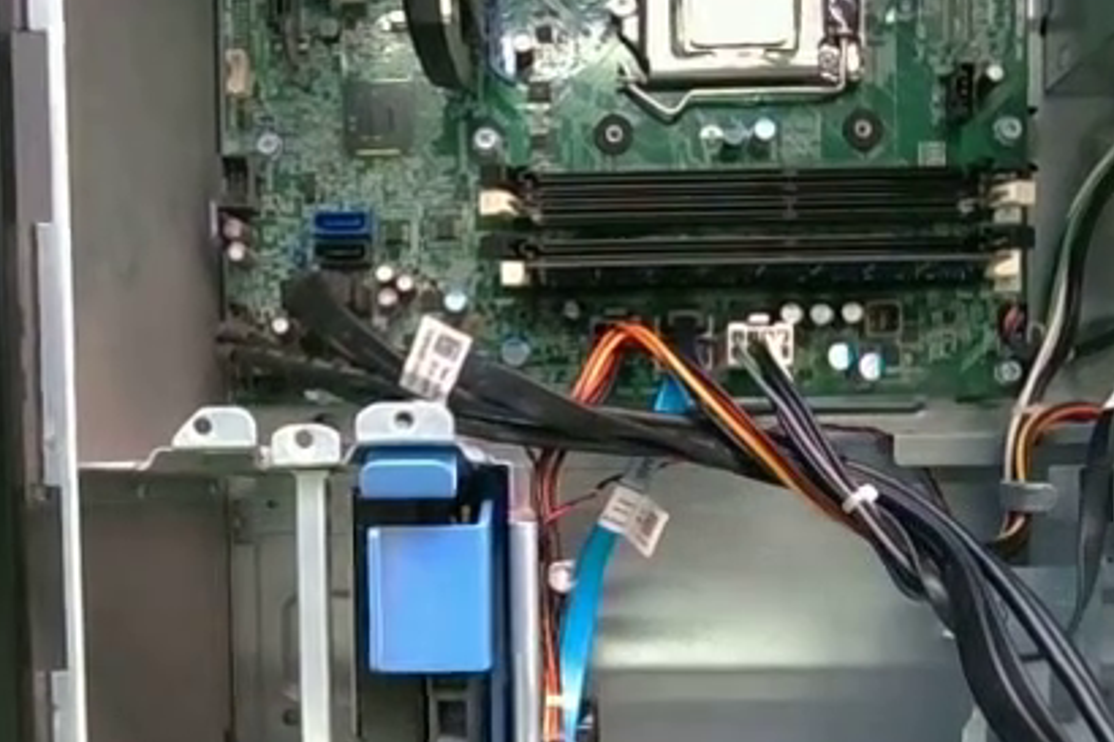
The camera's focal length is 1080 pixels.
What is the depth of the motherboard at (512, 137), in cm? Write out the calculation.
Real size ≈ 24.2 cm
Opposite edges: (224, 137), (1028, 137)
Size in pixels = 1028 − 224 = 804 px
Depth = focal length × real size ÷ size in pixels = 1080 × 24.2 ÷ 804 = 32.5 cm
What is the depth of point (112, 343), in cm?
24.4
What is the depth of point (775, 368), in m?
0.287
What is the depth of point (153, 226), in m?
0.273
